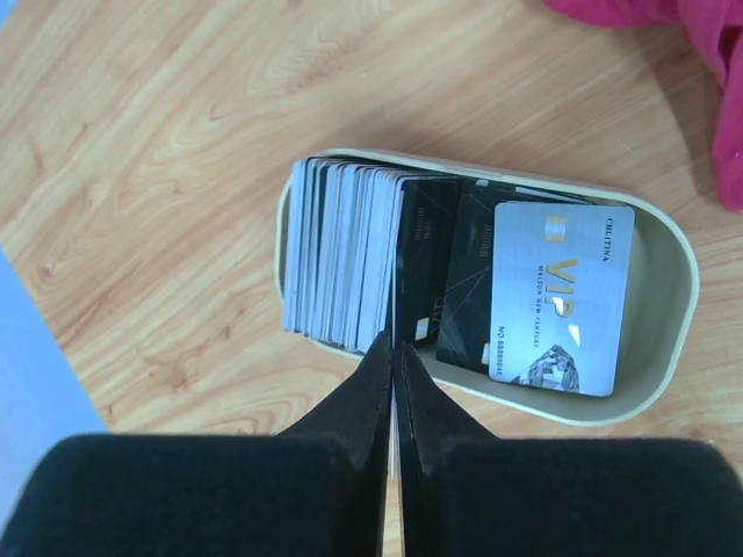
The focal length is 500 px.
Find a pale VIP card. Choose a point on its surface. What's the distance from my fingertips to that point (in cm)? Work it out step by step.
Where the fingertips would meet: at (397, 346), depth ≈ 14.9 cm
Pale VIP card: at (560, 243), depth ≈ 21.5 cm
Forward = object depth - fingertip depth = 21.5 - 14.9 = 6.6 cm
Right of the fingertips ≈ 6.9 cm
Down from the fingertips ≈ -3.6 cm
Distance = √(forward² + right² + down²) = √(6.6² + 6.9² + (-3.6)²) = 10.2 cm
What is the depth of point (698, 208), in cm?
21.8
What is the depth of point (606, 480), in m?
0.032
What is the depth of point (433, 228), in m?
0.224
